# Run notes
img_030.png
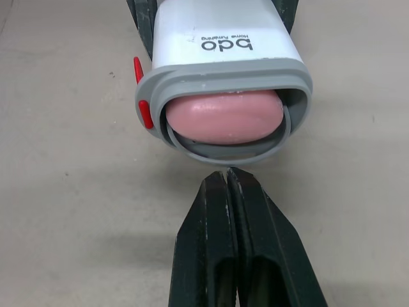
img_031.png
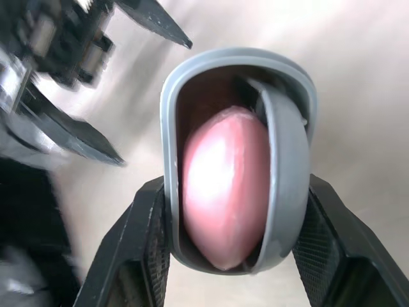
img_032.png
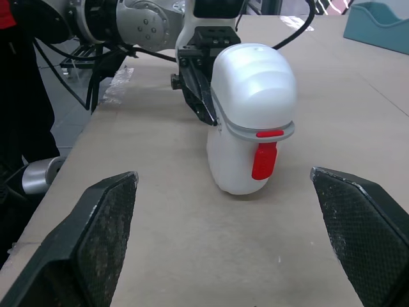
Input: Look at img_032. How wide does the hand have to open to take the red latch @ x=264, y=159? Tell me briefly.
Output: Just about 1.4 cm.
